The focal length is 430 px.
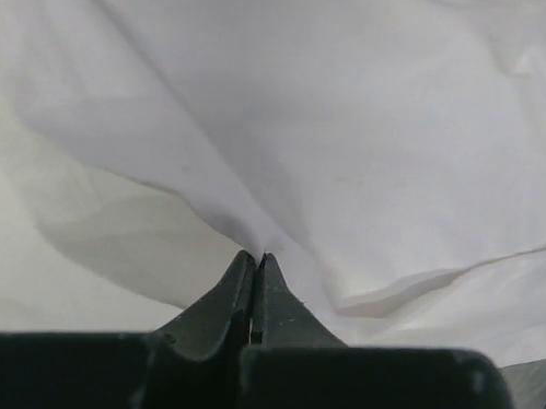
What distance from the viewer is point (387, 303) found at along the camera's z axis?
1.014 ft

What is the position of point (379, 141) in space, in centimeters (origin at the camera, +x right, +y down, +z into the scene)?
(5.9, -3.5, 23.6)

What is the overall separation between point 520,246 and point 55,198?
0.361 m

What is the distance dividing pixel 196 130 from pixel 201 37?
0.121 ft

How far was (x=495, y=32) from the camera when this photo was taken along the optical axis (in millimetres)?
241

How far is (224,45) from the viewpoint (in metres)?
0.175

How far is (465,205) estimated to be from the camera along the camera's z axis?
0.984 feet

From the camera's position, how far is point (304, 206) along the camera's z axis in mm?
232

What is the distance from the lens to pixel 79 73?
15.1 centimetres

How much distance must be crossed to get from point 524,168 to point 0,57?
1.075ft

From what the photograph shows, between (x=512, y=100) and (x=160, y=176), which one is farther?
(x=512, y=100)

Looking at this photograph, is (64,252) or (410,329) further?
(410,329)

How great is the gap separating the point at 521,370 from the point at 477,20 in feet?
1.482

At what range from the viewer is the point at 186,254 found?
19.9cm

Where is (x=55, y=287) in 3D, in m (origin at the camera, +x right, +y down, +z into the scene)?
(-0.093, 0.035, 0.182)

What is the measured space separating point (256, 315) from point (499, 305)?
0.373 m

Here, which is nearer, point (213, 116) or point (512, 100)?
point (213, 116)

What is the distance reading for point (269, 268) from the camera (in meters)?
0.124

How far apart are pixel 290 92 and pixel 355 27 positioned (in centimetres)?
4.3

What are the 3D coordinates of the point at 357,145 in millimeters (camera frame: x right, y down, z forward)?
(45, -31, 231)

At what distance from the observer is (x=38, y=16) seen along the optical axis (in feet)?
0.456

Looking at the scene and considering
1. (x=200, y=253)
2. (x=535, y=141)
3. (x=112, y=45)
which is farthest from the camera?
(x=535, y=141)

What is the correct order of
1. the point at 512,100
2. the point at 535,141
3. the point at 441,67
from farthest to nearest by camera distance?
1. the point at 535,141
2. the point at 512,100
3. the point at 441,67
